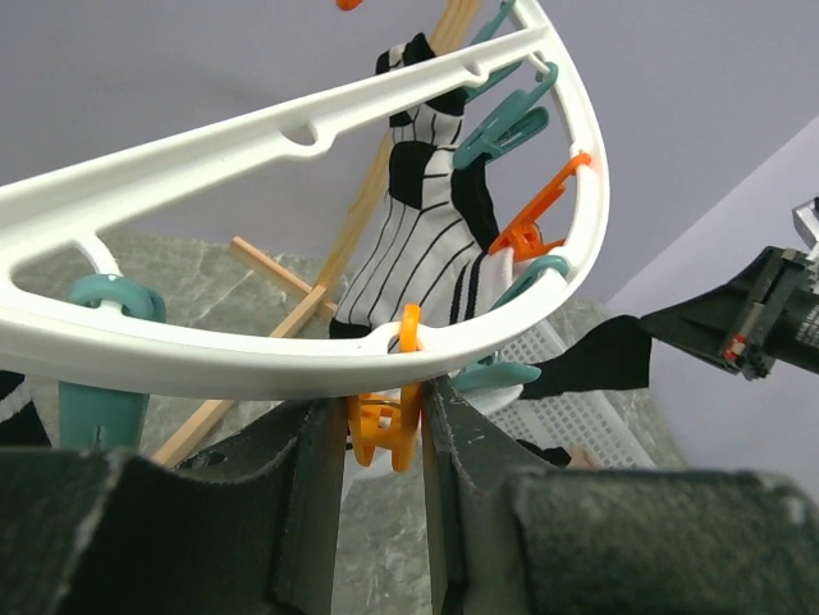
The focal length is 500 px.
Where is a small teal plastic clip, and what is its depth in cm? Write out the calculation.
Pixel: (513, 122)
Edge pixels: (497, 106), (526, 140)
Apparent size = √((526 − 497)² + (140 − 106)²) = 45 px
Physical size ≈ 2.2 cm
Depth = focal length × physical size ÷ apparent size = 500 × 2.2 ÷ 45 = 24.4 cm
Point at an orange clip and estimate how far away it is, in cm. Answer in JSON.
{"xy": [521, 236], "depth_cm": 23.7}
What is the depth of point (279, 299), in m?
0.657
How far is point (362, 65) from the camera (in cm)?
53.3
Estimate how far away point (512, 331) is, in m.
0.136
